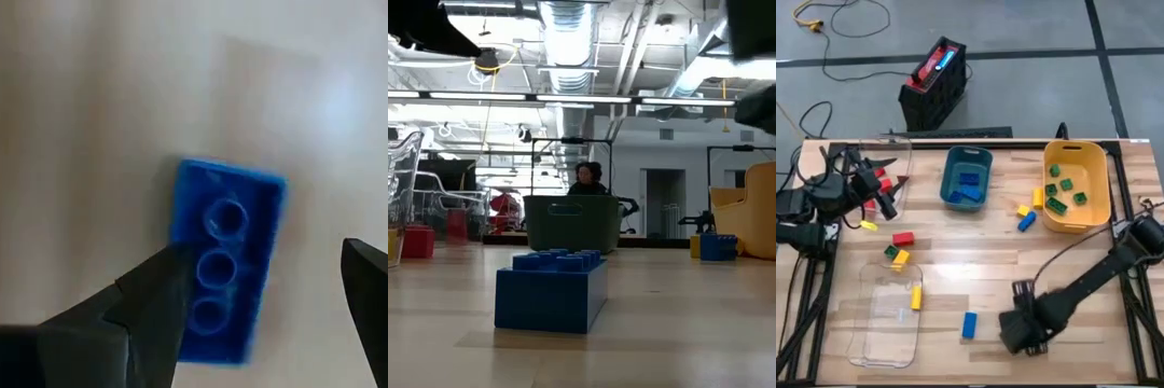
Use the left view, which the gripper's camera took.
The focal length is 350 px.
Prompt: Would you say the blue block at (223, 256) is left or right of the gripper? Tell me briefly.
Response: With respect to the fingers, the blue block at (223, 256) is located on the left.

